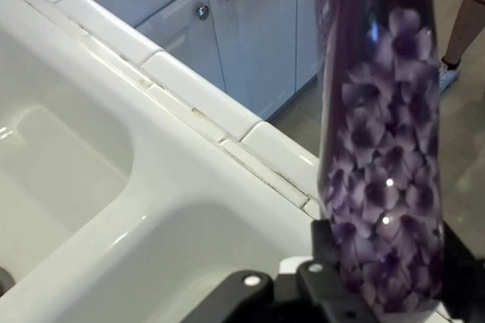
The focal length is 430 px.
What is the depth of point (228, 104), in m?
0.467
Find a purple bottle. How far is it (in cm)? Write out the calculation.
Location: (380, 193)
Endpoints: (320, 159), (436, 156)
Span in pixels = sqrt((436 - 320)**2 + (159 - 156)**2) = 116 px
Actual span ~ 4.0 cm
Depth = focal length * actual span / span in pixels = 430 * 4.0 / 116 = 14.8 cm
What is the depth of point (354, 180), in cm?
14.6
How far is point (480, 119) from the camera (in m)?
1.799
